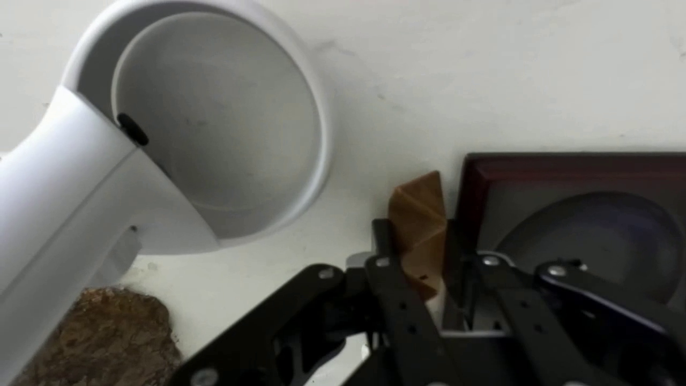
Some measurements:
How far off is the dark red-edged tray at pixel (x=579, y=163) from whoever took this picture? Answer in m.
0.155 m.

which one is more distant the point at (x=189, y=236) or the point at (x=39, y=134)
The point at (x=189, y=236).

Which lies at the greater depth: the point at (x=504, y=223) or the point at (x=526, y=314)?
The point at (x=504, y=223).

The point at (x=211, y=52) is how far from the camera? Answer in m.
0.145 m.

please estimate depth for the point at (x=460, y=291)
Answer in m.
0.140 m.

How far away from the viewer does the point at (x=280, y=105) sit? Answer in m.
0.154 m.

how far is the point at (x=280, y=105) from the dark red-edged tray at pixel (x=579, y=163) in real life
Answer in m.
0.119 m.

